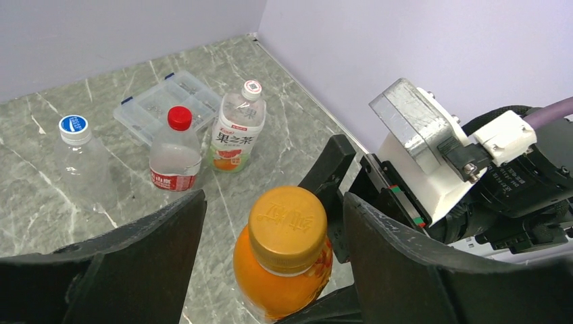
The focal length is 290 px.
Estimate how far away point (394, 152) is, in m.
0.190
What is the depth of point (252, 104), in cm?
49.0
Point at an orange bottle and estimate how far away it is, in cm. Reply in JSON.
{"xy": [283, 248], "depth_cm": 13.7}
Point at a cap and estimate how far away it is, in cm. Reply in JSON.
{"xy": [287, 217], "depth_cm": 14.6}
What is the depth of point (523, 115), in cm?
18.3
